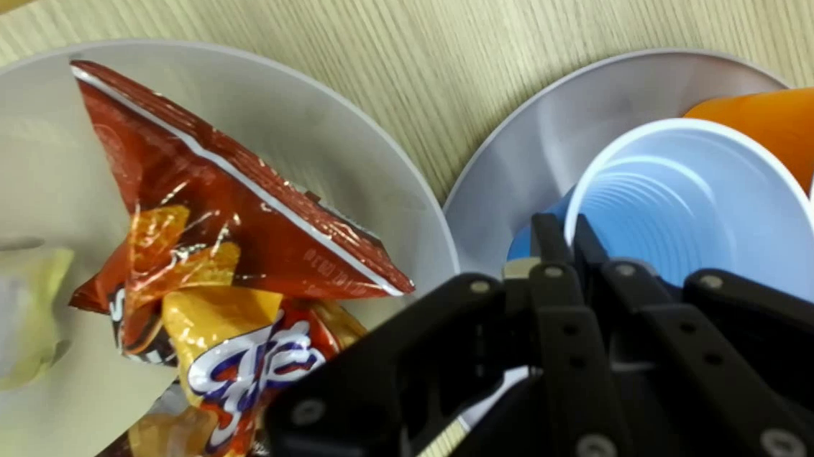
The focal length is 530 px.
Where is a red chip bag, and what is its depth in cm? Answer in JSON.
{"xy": [228, 229], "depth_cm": 17.3}
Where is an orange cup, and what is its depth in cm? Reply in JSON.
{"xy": [787, 118], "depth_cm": 21.0}
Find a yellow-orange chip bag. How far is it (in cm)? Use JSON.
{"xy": [254, 337], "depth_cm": 17.8}
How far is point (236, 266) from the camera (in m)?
0.174
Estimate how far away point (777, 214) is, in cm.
17.6
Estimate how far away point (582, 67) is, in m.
0.275
